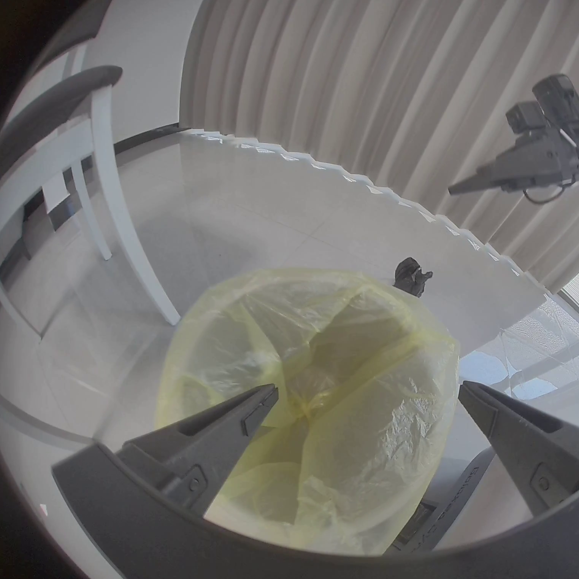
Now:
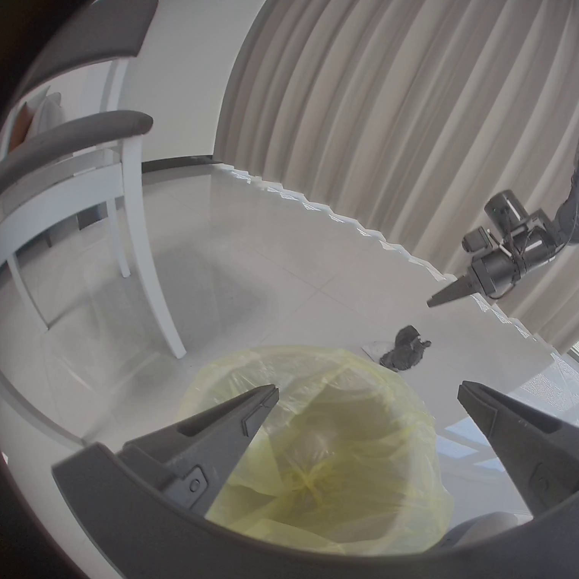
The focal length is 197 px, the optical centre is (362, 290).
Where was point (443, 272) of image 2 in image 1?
[435, 213]
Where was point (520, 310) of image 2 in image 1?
[511, 248]
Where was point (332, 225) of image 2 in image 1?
[315, 173]
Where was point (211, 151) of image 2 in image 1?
[177, 118]
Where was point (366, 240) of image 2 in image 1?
[352, 185]
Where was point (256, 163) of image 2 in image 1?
[226, 121]
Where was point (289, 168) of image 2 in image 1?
[262, 120]
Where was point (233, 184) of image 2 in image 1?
[205, 146]
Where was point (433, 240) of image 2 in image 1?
[422, 181]
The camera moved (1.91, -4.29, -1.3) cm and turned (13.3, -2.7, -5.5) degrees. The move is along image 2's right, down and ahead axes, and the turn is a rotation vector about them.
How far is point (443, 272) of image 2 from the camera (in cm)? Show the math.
Match in image 1: (435, 213)
Lens distortion: too large to triangulate
Estimated depth ≈ 117.8 cm
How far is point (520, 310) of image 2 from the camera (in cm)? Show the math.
Match in image 1: (511, 248)
Lens distortion: too large to triangulate
Estimated depth ≈ 112.0 cm
